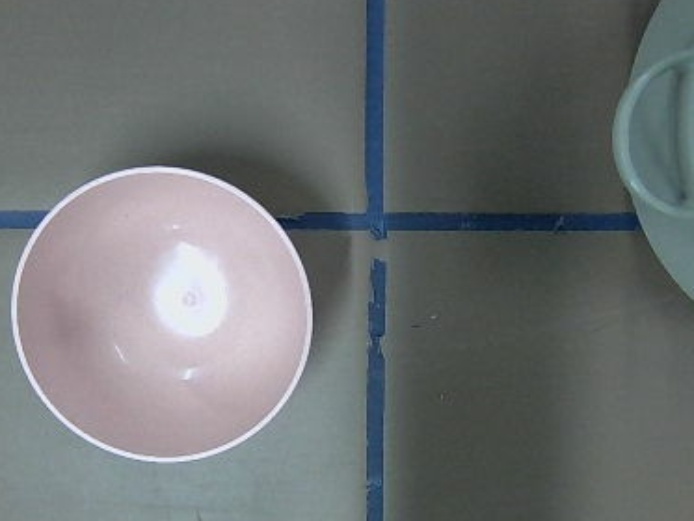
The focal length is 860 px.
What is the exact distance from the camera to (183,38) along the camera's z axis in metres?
0.48

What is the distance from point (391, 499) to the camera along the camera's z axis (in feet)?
1.66

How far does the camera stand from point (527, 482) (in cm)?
50.4

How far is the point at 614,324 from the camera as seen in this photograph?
49.5 cm

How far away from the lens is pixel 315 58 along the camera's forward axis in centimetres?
48.1

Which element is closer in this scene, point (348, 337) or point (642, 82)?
point (642, 82)

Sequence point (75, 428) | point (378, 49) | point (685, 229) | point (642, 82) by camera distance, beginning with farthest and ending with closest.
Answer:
point (378, 49) > point (75, 428) > point (685, 229) > point (642, 82)

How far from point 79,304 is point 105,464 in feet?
0.33

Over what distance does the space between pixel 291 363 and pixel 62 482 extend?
17.4 cm

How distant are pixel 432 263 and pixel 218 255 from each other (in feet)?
0.40

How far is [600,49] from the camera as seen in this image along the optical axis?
0.48 meters

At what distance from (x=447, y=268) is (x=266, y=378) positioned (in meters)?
0.12

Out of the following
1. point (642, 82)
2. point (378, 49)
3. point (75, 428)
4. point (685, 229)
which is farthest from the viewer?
point (378, 49)

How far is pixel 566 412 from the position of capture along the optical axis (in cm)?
50.0

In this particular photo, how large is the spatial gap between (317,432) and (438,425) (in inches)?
2.81

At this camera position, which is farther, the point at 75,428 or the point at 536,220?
the point at 536,220

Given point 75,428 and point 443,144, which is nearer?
point 75,428

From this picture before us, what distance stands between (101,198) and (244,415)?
0.436ft

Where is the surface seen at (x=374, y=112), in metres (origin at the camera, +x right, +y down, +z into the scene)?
(0.016, -0.082, 0.484)

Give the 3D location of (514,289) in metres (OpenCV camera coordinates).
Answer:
(0.096, 0.017, 0.493)

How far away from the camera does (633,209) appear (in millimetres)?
488

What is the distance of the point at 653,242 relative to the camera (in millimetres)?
442

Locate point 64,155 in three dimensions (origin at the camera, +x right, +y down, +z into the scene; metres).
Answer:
(-0.158, -0.058, 0.487)
